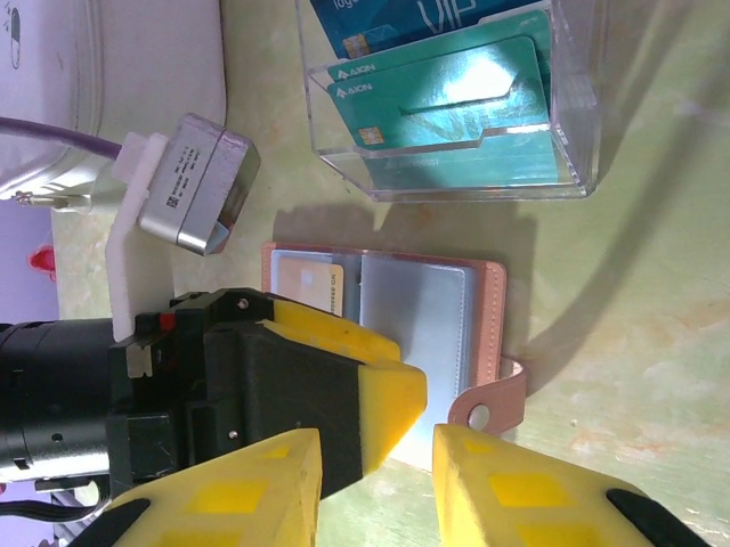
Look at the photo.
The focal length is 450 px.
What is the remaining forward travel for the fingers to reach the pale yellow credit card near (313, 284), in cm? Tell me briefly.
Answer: 15.3 centimeters forward.
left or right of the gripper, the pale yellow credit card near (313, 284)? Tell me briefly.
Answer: Pretty sure it's left.
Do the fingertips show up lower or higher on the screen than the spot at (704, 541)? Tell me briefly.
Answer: The fingertips are higher in the photo.
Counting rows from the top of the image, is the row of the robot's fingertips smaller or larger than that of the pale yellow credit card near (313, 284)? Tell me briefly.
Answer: The row number is larger for the robot's fingertips.
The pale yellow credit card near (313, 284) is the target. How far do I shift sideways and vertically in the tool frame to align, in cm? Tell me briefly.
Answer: Move 3.2 centimeters left and 3.6 centimeters down.
